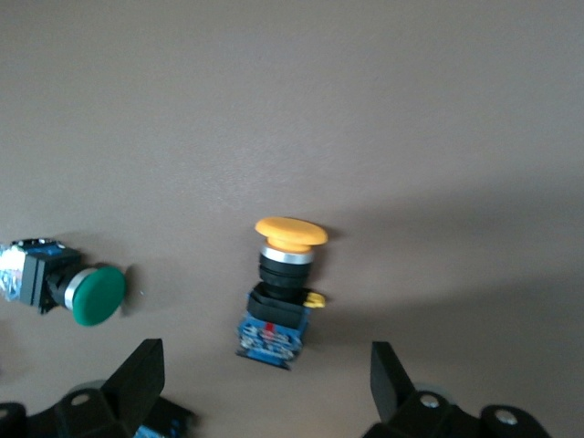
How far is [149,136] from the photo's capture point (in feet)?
0.751

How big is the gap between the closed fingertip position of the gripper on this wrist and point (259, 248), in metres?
0.071

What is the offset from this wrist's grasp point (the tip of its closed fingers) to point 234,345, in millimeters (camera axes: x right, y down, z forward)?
(-28, 21, 65)

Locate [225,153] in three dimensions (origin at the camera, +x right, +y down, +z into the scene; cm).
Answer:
(-4.2, -4.1, 21.9)

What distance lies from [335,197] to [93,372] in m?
0.214

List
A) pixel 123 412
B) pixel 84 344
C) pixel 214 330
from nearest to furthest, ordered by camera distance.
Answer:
pixel 123 412, pixel 214 330, pixel 84 344

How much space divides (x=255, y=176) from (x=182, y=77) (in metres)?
0.079

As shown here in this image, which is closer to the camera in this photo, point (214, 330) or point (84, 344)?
point (214, 330)

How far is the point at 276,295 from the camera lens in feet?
0.629

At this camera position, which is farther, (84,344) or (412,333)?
(84,344)

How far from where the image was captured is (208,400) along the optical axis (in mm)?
236

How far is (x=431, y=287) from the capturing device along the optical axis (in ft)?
0.659

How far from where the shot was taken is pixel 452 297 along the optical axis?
199mm

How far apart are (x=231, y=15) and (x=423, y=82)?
0.396ft

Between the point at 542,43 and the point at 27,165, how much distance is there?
1.082 feet

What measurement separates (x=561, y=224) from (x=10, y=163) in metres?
0.356

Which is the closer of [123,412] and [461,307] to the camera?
[123,412]

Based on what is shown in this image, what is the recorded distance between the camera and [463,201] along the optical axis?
0.194 m

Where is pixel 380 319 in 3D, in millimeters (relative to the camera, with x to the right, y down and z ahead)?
(51, 59, 208)

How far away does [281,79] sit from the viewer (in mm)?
209

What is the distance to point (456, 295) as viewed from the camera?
19.8cm

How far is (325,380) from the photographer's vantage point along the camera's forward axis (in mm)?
218

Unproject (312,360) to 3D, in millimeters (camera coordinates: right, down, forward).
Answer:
(11, 87, 219)

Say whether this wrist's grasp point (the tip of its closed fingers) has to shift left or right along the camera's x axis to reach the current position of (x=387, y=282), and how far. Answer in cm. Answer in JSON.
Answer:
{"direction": "right", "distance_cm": 6.5}

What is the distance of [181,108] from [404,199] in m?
0.149

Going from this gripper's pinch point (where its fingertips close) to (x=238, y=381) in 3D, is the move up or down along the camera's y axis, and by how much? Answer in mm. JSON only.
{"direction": "down", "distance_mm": 46}

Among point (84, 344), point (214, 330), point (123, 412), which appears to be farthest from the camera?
point (84, 344)
